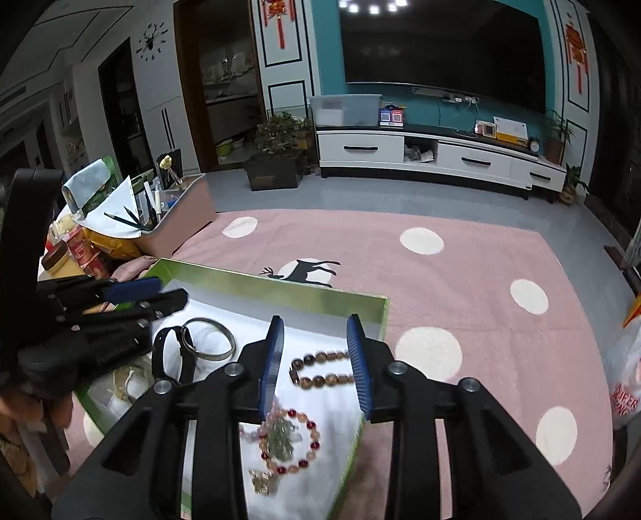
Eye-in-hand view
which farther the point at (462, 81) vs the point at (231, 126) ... The point at (231, 126)
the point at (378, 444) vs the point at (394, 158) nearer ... The point at (378, 444)
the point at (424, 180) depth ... 160 centimetres
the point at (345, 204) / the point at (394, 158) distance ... 52 centimetres
